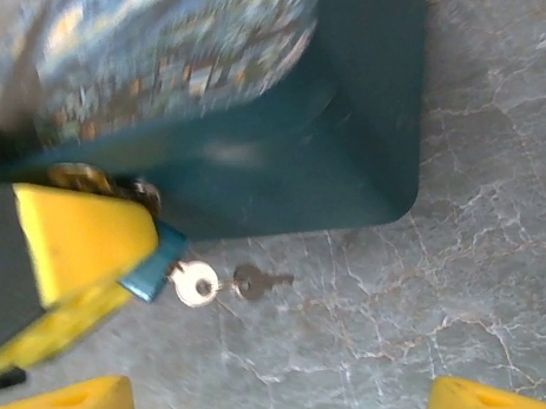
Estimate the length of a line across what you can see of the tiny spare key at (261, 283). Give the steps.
True size ≈ 1.4 cm
Edges: (256, 300), (265, 271)
Size in pixels = √((265 - 256)² + (300 - 271)²) = 30 px
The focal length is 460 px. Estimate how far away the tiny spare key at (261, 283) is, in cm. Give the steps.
Depth = focal length × true size / size in pixels = 460 × 1.4 / 30 = 21.5 cm
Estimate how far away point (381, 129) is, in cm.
13.0
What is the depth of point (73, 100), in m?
0.146
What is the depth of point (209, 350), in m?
0.223
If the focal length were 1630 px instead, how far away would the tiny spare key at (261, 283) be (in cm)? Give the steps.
Depth = focal length × true size / size in pixels = 1630 × 1.4 / 30 = 76.1 cm
